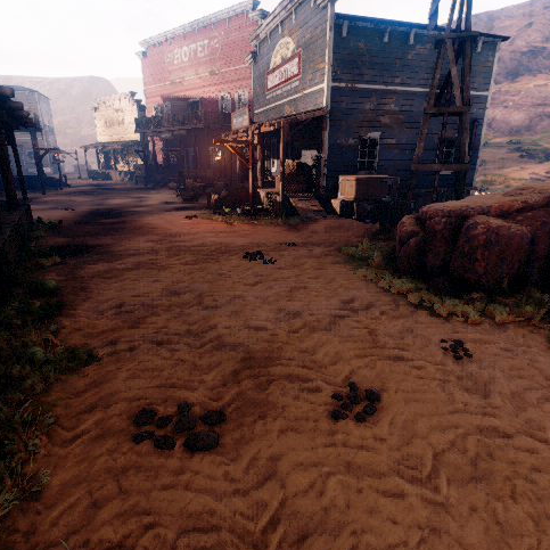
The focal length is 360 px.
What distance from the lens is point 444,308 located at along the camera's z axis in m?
6.19

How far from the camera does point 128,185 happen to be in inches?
1341

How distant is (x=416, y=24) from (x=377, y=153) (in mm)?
5000

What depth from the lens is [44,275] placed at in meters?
7.90

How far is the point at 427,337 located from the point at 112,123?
46326 millimetres

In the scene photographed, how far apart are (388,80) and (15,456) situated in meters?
16.5

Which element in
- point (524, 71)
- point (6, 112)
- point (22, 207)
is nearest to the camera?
point (6, 112)

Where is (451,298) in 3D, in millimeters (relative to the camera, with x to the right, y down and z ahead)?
(3082, 424, 6428)

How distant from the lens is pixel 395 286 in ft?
23.2

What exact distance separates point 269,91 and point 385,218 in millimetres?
10757

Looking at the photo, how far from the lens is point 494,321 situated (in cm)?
575

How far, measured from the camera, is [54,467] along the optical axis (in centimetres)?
297

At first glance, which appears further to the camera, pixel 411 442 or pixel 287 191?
pixel 287 191

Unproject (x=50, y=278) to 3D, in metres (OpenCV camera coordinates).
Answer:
(-4.79, 0.08, 7.68)

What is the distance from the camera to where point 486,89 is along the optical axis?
16432 mm

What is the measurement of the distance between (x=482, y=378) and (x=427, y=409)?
40.9 inches

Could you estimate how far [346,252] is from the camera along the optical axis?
995 cm

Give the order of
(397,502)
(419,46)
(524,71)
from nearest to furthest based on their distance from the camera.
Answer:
(397,502) → (419,46) → (524,71)

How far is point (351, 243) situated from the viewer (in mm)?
11030

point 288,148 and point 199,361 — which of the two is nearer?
point 199,361

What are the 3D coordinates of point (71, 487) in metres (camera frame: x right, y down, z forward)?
(-1.61, 1.68, 2.80)

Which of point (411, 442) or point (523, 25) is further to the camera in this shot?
point (523, 25)

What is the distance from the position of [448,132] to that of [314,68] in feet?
21.4
